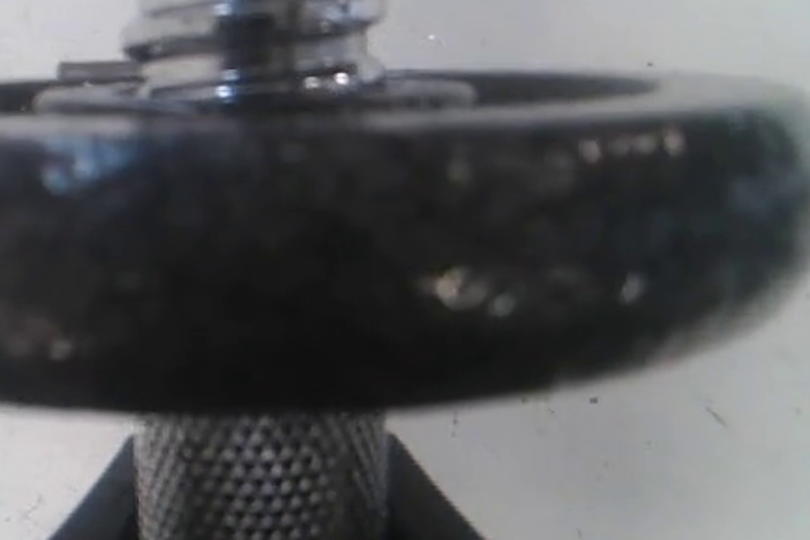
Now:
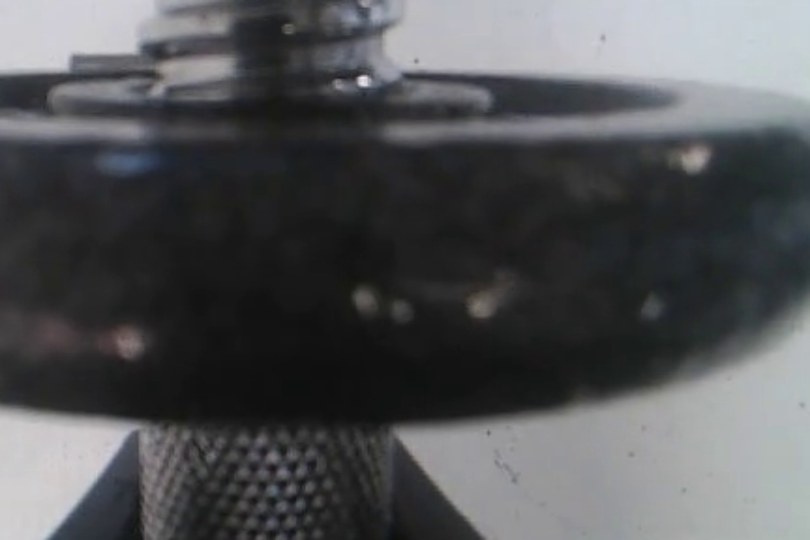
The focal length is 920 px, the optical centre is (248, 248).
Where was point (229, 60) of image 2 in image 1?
moved
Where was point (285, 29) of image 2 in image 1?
moved
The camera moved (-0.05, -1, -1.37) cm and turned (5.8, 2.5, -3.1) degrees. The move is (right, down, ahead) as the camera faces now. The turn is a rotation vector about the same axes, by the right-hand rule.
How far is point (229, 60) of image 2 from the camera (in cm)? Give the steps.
In image 1: it moved, so can't triangulate
Estimated depth ≈ 8.0 cm
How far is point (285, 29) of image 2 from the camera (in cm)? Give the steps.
In image 1: it moved, so can't triangulate
Estimated depth ≈ 7.8 cm
